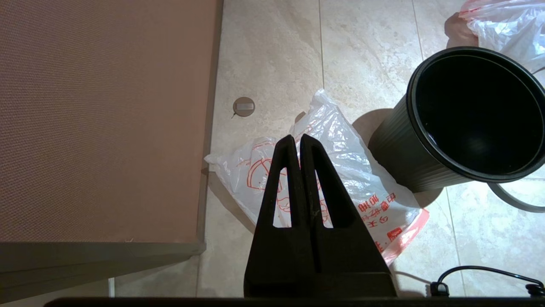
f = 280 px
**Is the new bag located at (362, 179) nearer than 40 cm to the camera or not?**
No

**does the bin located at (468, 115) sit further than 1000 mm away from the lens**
No

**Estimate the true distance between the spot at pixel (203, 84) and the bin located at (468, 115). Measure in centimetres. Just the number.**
58.9

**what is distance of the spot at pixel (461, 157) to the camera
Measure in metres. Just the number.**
0.607

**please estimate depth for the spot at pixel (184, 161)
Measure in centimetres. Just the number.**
50.7

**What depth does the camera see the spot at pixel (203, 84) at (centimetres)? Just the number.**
64.0

